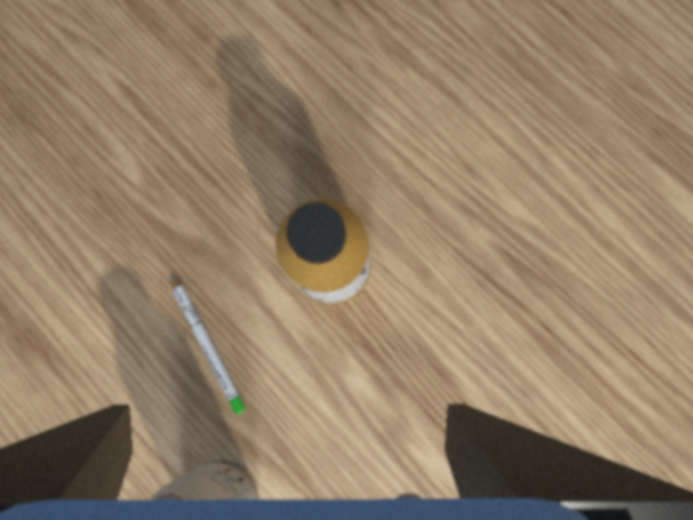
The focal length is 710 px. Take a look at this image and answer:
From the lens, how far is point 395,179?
18.97 inches

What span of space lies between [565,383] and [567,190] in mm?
125

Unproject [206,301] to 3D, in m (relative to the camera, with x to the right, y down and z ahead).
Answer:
(-0.096, 0.029, 0.475)

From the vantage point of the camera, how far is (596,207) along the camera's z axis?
0.472m

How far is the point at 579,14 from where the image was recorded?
49.3 centimetres

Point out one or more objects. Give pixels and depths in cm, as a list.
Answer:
- bottle (324, 250): 35.5 cm
- pen (207, 347): 46.2 cm

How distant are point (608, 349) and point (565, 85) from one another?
0.579 ft

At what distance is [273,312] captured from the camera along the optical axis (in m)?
0.472

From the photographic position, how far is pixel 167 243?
48.3 centimetres

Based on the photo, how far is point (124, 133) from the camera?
1.632 feet

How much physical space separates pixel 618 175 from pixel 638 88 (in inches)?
2.37

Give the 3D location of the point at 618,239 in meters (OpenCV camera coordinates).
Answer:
(0.174, -0.012, 0.468)

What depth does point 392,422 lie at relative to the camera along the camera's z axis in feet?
1.499

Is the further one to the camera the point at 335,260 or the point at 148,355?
the point at 148,355

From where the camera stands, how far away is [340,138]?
489 millimetres

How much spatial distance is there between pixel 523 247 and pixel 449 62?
137mm
